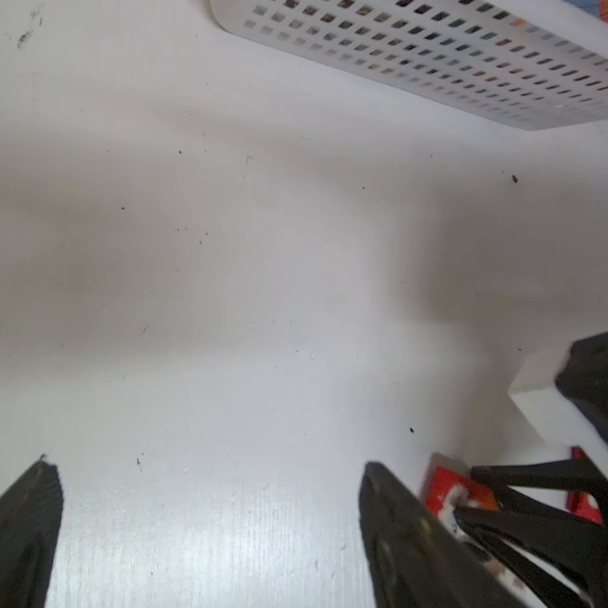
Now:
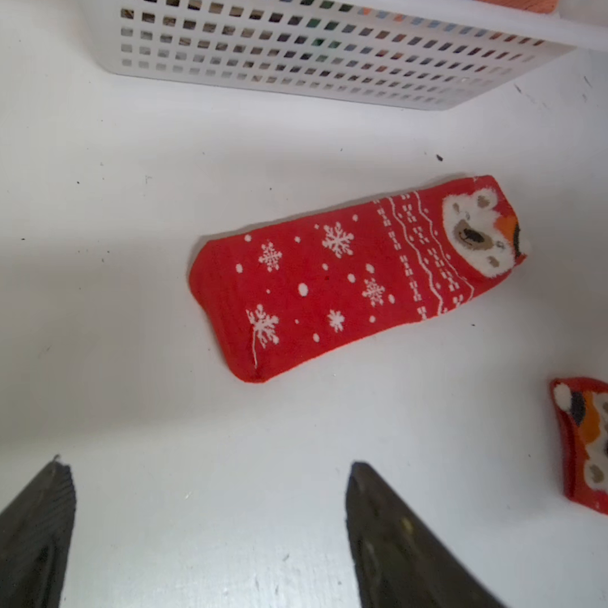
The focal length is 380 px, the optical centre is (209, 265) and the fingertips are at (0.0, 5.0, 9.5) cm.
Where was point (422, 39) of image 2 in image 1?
[552, 60]
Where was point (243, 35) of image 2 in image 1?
[383, 21]
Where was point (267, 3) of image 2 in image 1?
out of view
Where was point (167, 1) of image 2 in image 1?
out of view
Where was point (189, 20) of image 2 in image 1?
out of view
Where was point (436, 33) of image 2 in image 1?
[570, 58]
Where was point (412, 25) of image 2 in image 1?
[553, 46]
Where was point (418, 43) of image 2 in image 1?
[545, 64]
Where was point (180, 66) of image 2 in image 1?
[304, 40]
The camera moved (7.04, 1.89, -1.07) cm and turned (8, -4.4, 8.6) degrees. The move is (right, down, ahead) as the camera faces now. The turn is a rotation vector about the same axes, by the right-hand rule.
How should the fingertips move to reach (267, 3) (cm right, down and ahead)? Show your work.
Same point in image 1: out of view, so can't triangulate
Depth: about 18.1 cm
Right of the camera: about 2.8 cm
Down from the camera: about -11.7 cm
From the fingertips = (right, down, depth) - fingertips = (2.8, -11.7, 18.1) - (0.0, 5.0, 9.5) = (2.8, -16.7, 8.6) cm
Is that point where the fingertips would close? no
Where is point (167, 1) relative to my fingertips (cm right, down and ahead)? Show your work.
Same point in image 1: out of view, so can't triangulate
Depth: about 18.1 cm
Right of the camera: about -2.0 cm
Down from the camera: about -11.8 cm
From the fingertips = (right, down, depth) - fingertips = (-2.0, -11.8, 18.1) - (0.0, 5.0, 9.5) = (-2.0, -16.8, 8.6) cm
Is that point where the fingertips would close? no
